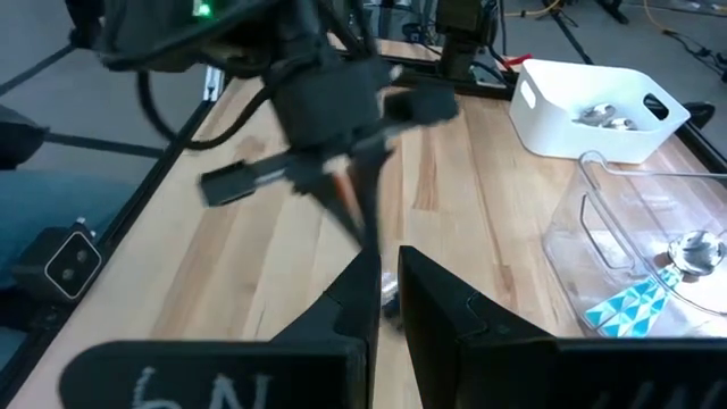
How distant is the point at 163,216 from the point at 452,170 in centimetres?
34.1

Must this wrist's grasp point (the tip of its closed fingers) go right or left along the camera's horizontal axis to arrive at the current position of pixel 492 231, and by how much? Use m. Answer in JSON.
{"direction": "right", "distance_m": 0.135}

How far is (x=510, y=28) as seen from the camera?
10.879 feet

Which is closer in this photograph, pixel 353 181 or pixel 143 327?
pixel 353 181

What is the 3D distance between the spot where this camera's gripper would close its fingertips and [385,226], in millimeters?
291

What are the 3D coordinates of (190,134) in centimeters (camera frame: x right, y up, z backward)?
(-22.0, 8.5, -47.3)

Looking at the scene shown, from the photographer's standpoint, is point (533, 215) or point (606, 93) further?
point (606, 93)

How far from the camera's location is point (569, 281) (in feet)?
1.217

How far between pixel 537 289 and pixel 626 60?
11.665 ft

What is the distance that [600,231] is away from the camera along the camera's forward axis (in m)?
0.425

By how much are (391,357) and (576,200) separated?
320 mm

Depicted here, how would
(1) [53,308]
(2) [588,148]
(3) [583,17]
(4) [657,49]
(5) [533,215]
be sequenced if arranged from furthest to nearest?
1. (3) [583,17]
2. (4) [657,49]
3. (2) [588,148]
4. (5) [533,215]
5. (1) [53,308]

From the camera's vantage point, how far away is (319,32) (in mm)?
228

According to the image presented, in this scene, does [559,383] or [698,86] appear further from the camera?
[698,86]

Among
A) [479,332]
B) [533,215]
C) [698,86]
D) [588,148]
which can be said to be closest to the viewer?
[479,332]

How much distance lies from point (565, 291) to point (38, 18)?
10.719 ft

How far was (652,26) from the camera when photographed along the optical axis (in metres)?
3.700

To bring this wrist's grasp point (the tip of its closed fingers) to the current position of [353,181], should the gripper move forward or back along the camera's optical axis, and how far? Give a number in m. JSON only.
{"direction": "forward", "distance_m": 0.139}

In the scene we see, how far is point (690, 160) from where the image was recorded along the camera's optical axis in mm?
546

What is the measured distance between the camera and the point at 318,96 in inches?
7.80

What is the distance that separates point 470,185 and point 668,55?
3941 millimetres

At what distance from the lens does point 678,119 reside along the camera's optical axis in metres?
0.491

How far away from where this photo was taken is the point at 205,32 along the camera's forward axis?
0.181m

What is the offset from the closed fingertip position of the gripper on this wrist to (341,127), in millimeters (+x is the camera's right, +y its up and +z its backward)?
(-22, 59, -97)

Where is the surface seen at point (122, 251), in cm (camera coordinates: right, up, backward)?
(-22.4, -4.7, -34.4)

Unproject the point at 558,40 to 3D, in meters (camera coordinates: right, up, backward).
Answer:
(1.734, 1.415, -3.229)

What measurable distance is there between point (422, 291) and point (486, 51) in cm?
65.0
